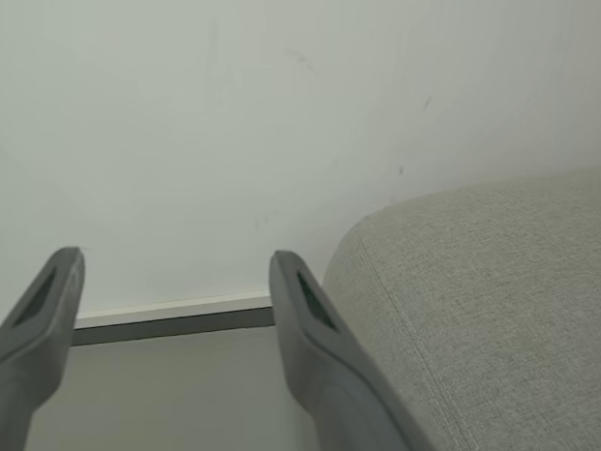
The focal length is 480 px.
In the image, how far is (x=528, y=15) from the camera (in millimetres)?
653

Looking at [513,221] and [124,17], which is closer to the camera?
[513,221]

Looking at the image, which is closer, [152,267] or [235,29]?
[235,29]

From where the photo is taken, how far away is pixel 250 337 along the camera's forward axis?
31.82 inches

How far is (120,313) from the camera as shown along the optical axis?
76.3 cm

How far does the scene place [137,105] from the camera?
609 millimetres

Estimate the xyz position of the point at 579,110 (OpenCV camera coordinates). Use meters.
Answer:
(0.367, -0.155, 0.732)

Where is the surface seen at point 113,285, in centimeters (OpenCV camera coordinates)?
(-31.1, 10.2, 74.2)

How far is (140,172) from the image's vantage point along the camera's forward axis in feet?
2.150

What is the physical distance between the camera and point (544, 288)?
34.0 cm

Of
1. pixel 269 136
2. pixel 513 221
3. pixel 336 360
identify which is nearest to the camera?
pixel 336 360

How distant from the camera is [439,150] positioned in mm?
727

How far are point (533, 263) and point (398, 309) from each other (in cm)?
9.3

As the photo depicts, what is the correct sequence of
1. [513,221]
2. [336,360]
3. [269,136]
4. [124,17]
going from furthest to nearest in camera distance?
[269,136], [124,17], [513,221], [336,360]

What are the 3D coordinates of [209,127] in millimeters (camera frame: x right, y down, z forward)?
(-126, -137, 644)

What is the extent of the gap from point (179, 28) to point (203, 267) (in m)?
0.365

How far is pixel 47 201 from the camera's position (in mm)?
649

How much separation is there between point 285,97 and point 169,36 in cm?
17.1

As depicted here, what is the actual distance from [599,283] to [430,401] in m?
0.128

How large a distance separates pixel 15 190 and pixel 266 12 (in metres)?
0.435

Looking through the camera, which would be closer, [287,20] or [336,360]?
[336,360]

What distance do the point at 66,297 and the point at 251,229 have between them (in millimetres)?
653

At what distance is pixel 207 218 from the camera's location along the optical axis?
71.2cm
